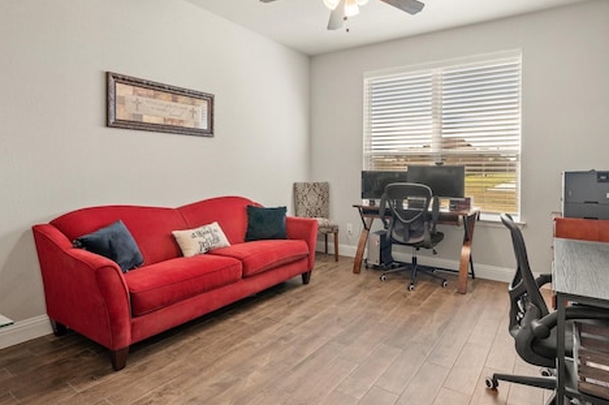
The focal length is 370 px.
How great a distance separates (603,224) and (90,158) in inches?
155

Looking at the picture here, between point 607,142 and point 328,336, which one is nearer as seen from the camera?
point 328,336

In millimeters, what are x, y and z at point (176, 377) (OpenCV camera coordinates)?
(-733, 995, 2261)

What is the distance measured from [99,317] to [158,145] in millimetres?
1640

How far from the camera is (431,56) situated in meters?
4.23

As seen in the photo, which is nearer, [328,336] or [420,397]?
[420,397]

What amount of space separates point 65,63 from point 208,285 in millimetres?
1979

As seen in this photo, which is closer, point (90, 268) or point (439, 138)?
point (90, 268)

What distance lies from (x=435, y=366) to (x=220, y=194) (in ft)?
8.76

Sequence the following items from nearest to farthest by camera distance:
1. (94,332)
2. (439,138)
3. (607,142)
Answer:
(94,332) → (607,142) → (439,138)

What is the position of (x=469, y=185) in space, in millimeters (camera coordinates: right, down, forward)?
(1886, -201, 4189)

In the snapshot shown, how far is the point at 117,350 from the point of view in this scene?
91.1 inches

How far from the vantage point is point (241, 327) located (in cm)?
291

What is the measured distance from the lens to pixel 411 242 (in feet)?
12.5

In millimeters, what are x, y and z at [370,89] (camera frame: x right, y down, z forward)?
(874, -1502, 4791)

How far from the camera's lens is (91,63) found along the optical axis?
9.61 ft

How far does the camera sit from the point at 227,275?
117 inches

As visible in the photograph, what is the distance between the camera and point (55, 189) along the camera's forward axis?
2807 millimetres

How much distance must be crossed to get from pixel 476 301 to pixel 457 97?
88.2 inches

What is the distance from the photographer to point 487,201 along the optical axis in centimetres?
408

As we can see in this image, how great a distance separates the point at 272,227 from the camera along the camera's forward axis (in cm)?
388

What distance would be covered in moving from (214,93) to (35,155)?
174 centimetres

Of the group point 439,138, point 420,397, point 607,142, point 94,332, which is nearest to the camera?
point 420,397
